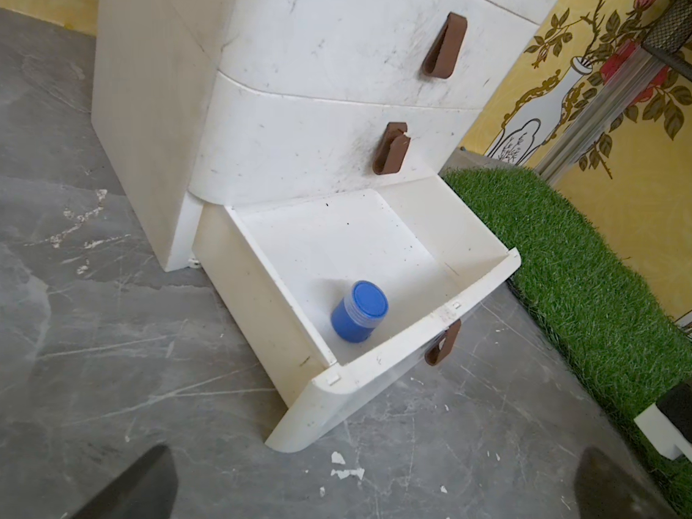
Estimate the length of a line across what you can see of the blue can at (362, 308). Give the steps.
Physical size ≈ 4.6 cm
Endpoints: (340, 336), (379, 288)
Size in pixels = √((379 − 340)² + (336 − 288)²) = 62 px
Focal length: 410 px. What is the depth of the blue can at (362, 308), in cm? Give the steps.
Depth = focal length × physical size / size in pixels = 410 × 4.6 / 62 = 30.4 cm
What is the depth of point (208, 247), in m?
0.282
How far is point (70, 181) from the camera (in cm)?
30.3
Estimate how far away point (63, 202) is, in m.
0.290
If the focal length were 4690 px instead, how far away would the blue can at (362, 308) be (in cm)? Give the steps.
Depth = focal length × physical size / size in pixels = 4690 × 4.6 / 62 = 348.0 cm
